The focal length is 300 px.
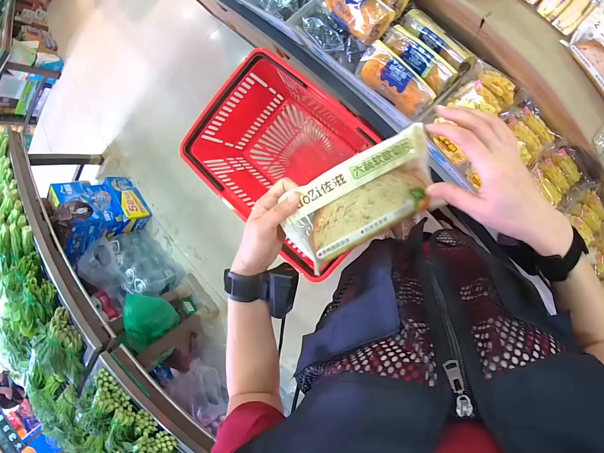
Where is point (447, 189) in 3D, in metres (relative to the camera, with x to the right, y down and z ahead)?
(0.134, -0.035, 0.254)

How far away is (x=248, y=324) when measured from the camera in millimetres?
366

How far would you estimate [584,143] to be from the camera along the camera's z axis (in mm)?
288

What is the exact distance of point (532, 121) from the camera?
381 mm

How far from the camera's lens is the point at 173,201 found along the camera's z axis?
169.8 centimetres

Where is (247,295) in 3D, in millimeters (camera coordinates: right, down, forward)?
(-70, 86, 369)

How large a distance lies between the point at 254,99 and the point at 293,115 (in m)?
0.154

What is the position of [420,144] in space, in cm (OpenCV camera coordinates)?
(13.5, -9.7, 32.0)

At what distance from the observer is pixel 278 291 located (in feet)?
1.194

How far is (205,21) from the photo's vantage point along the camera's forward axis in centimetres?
142.8

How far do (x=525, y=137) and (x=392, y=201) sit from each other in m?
0.315

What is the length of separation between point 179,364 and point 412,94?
1.587 metres

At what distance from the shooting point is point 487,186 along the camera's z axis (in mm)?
226

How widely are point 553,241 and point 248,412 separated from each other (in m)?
0.347

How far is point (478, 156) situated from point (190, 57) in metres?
1.799

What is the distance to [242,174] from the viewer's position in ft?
2.645

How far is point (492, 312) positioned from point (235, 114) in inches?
28.84

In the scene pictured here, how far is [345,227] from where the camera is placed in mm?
337
